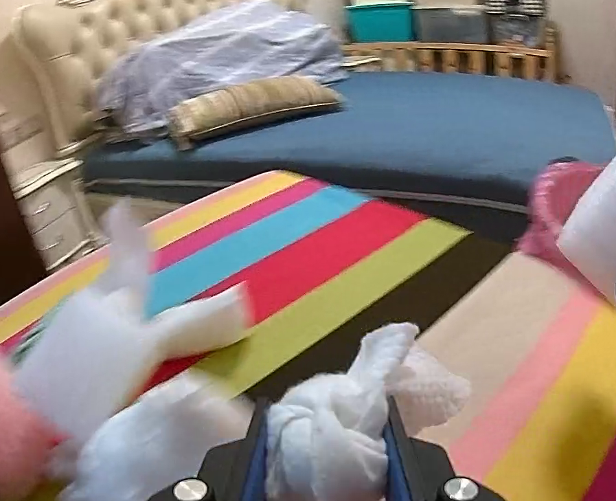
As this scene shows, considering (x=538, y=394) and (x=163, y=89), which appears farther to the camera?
(x=163, y=89)

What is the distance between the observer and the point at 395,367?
0.407ft

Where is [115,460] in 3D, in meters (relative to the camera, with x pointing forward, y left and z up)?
(0.134, 0.074, -0.076)

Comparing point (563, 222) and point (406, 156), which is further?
point (406, 156)

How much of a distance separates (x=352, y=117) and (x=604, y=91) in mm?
3150

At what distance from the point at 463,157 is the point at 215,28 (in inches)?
53.51

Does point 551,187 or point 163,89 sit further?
point 163,89

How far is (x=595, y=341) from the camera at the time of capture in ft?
0.711

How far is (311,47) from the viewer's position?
1956 mm

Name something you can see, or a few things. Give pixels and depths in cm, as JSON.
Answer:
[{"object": "table", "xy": [569, 426], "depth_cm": 17.1}, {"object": "crumpled white tissue", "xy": [329, 440], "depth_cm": 9.2}]

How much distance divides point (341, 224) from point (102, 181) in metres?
1.555

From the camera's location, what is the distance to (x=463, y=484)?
2.75 inches

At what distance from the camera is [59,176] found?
141.1 centimetres

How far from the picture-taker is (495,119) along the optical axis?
3.789ft

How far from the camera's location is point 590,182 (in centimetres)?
39.0

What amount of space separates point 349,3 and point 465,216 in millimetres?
3177

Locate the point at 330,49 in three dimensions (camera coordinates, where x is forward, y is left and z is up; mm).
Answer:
(2102, -109, 1083)

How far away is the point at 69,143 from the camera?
166.7 centimetres
